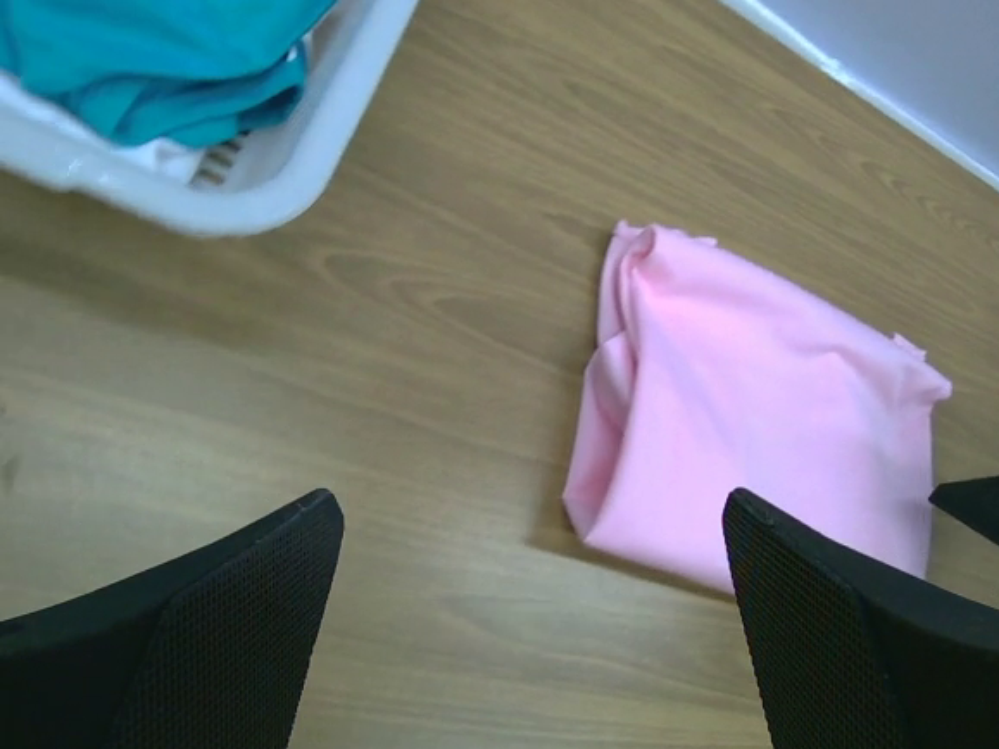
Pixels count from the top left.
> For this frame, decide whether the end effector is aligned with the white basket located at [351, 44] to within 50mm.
No
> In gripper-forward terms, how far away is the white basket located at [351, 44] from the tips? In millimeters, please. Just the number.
179
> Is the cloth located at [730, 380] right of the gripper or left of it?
right
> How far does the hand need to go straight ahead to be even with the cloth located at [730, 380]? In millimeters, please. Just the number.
190
